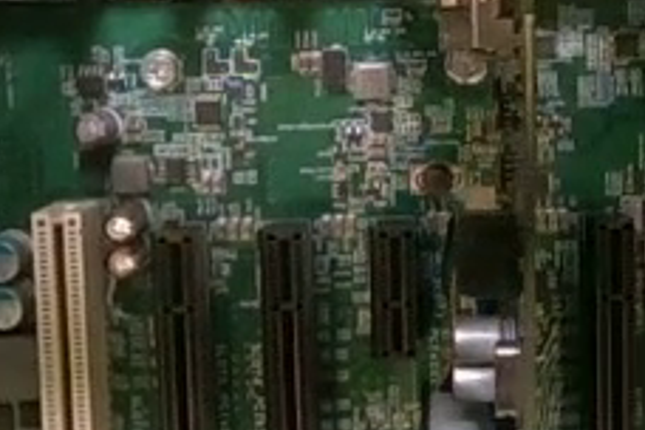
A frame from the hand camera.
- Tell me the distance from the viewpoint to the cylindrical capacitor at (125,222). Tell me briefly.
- The camera is 20.7 centimetres from the cylindrical capacitor at (125,222).
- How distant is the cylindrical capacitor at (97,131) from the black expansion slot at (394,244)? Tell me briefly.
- roughly 6.0 centimetres
